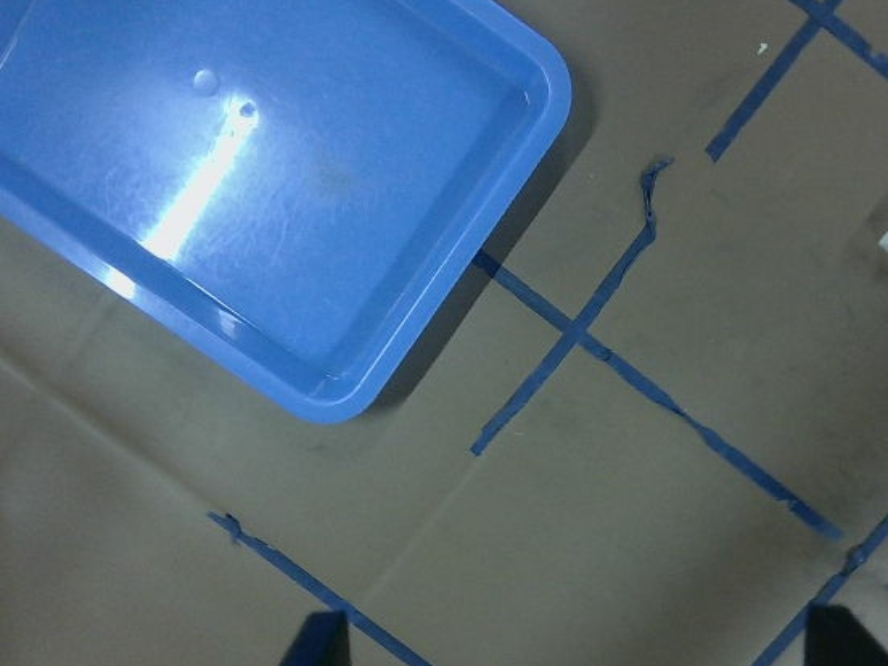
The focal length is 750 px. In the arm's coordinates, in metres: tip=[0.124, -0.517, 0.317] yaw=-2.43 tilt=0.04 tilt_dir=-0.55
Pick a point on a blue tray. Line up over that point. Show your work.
Blue tray: pixel (280, 155)
Spot straight below the gripper: (545, 411)
Gap right in the picture ≈ -0.160 m
Gap up in the picture ≈ 0.165 m
Picture right, in the arm's axes = (cos(yaw), sin(yaw)) = (cos(-2.43), sin(-2.43)) = (-0.757, -0.653)
Picture up, in the arm's axes = (-sin(yaw), cos(yaw)) = (0.653, -0.757)
Move = gap right × picture right + gap up × picture up = -0.160 × (-0.757, -0.653) + 0.165 × (0.653, -0.757) = (0.229, -0.020) m
New position = tip + move = (0.124, -0.517) + (0.229, -0.020) = (0.353, -0.537) m
Distance to move = √(0.229² + (-0.020)²) = 0.230 m
Lined up already (within 0.02 m)? 0.230 ≥ 0.02, so no
